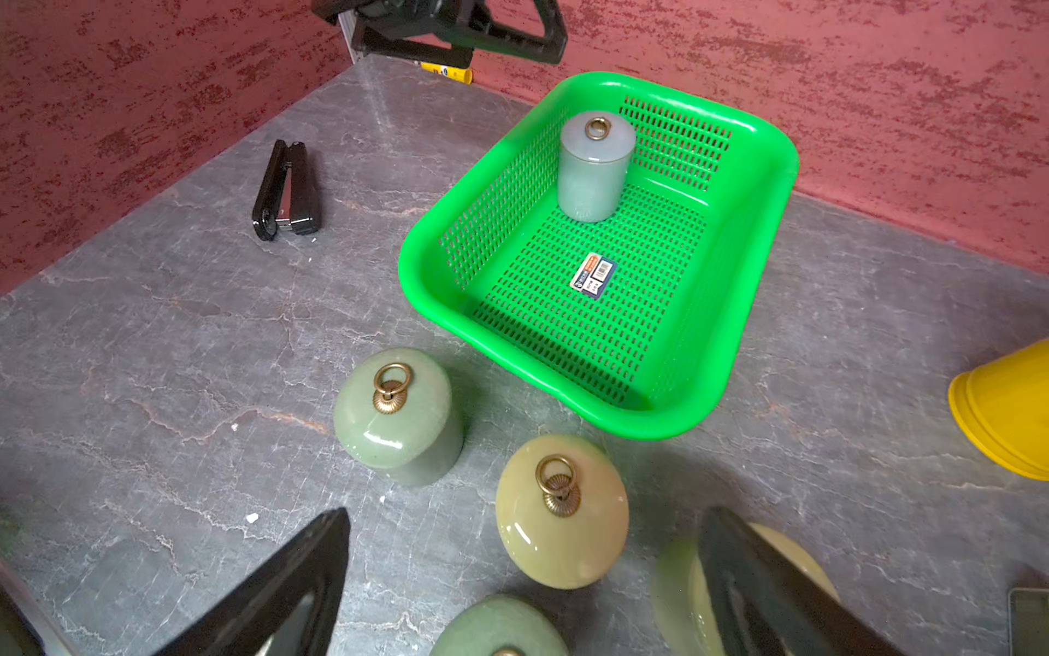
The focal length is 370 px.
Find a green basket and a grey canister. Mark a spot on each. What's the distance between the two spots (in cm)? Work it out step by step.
Green basket: at (631, 353), depth ~ 36.1 cm
Grey canister: at (599, 138), depth ~ 37.6 cm
Difference in the image plane ~ 20.6 cm
Depth difference = 37.6 - 36.1 = 1.5 cm
Distance = sqrt(difference in the image plane**2 + depth difference**2) = sqrt(20.6**2 + 1.5**2) = 20.7 cm
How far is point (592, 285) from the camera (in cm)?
40.2
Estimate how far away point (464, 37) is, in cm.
16.4
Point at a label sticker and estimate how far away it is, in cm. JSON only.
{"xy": [595, 271], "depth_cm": 41.1}
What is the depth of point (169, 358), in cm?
36.5
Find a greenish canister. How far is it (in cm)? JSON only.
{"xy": [399, 425], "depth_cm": 23.8}
